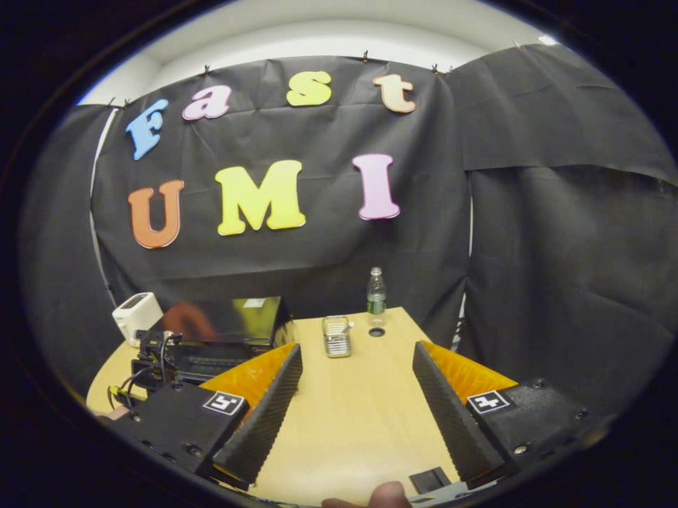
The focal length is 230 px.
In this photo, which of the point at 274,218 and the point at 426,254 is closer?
the point at 274,218

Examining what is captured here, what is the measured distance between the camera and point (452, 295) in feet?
3.37

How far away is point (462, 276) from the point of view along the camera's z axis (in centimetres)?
101.1

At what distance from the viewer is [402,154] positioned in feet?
2.83

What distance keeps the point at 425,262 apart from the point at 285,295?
63.3cm

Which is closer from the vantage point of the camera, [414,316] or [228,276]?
[228,276]

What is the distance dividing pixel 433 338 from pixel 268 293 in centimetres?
87.4

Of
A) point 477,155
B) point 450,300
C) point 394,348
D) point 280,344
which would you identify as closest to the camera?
point 280,344

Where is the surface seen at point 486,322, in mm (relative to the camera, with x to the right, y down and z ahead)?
(674, 358, 830)

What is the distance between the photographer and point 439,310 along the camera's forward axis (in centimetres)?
102.8

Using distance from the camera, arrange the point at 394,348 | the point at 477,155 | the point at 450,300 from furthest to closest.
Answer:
the point at 450,300, the point at 477,155, the point at 394,348

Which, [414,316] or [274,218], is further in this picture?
[414,316]

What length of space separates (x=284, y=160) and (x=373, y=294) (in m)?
0.68

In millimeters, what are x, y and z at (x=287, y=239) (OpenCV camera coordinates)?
(-202, -65, 873)

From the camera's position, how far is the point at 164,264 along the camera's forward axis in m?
0.77

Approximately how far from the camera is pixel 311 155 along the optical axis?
0.84m

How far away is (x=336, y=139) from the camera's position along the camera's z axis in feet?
2.77

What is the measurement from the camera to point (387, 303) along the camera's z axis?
0.97m

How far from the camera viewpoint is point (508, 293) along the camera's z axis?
0.71m

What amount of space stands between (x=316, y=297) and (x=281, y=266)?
20.3 centimetres

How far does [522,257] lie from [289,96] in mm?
1248

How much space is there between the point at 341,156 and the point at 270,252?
0.53 meters

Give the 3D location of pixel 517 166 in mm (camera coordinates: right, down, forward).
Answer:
(669, -391, 595)
